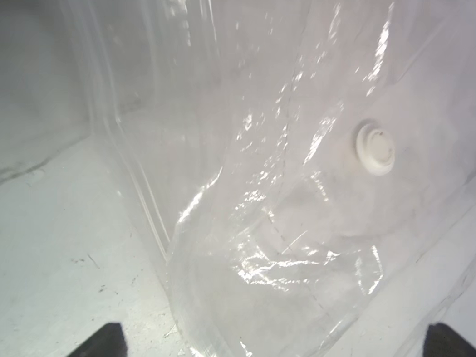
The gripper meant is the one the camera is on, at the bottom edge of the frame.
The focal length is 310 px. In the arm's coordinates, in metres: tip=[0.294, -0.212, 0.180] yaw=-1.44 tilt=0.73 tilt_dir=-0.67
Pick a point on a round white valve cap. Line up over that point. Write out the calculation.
Round white valve cap: at (375, 143)
Where the gripper would land: (164, 242)
Gap right in the picture ≈ 0.231 m
Gap up in the picture ≈ 0.083 m
Picture right, in the arm's axes = (cos(yaw), sin(yaw)) = (cos(-1.44), sin(-1.44)) = (0.130, -0.991)
Picture up, in the arm's axes = (-sin(yaw), cos(yaw)) = (0.991, 0.130)
Move = gap right × picture right + gap up × picture up = 0.231 × (0.130, -0.991) + 0.083 × (0.991, 0.130) = (0.112, -0.218) m
Goal = tip + move = (0.294, -0.212) + (0.112, -0.218) = (0.406, -0.430) m
Length of the move = √(0.112² + (-0.218)²) = 0.245 m
Already lined up (within 0.02 m)? 0.245 ≥ 0.02, so no
